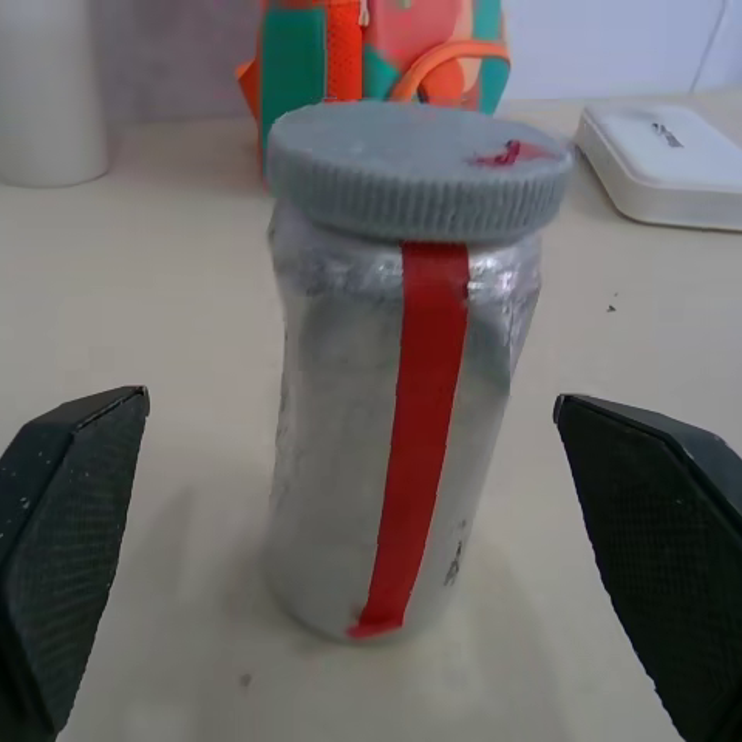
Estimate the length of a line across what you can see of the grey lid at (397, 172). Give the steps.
True size ~ 4.3 cm
Edges: (267, 165), (568, 182)
Apparent size = sqrt((568 - 267)**2 + (182 - 165)**2) = 301 px
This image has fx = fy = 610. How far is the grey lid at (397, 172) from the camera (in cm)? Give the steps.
Distance = focal length * true size / apparent size = 610 * 4.3 / 301 = 8.7 cm
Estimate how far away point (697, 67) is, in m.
0.637
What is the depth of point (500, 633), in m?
0.133
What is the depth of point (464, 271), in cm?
8.4
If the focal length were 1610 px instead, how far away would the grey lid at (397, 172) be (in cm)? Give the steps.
Distance = focal length * true size / apparent size = 1610 * 4.3 / 301 = 23.0 cm
